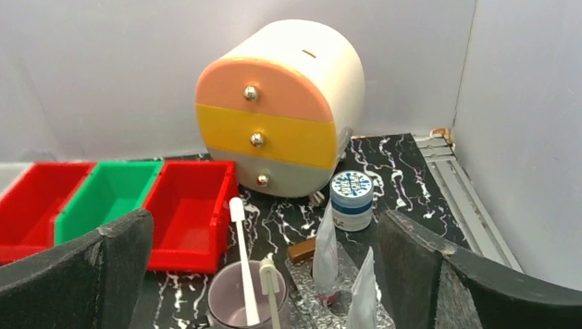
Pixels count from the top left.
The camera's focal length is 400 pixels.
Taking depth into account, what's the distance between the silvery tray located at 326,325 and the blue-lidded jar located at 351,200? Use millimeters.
197
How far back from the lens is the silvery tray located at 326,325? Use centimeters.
42.5
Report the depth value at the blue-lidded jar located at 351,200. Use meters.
0.573
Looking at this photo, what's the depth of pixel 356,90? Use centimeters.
62.7
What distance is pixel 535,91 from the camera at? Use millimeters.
516
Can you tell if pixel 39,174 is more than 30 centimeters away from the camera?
yes
